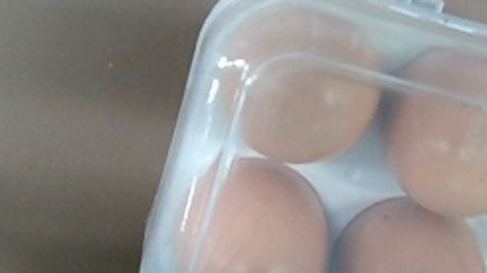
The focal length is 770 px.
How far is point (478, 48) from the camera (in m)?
0.210
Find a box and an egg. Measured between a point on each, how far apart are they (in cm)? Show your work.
Box: at (371, 184), depth ≈ 20.9 cm
Egg: at (256, 232), depth ≈ 19.5 cm
Difference in the image plane ≈ 3.2 cm
Depth difference = 20.9 − 19.5 = 1.4 cm
Distance = √(difference in the image plane² + depth difference²) = √(3.2² + 1.4²) = 3.5 cm
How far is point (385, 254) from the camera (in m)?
0.204
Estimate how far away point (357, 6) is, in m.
0.210
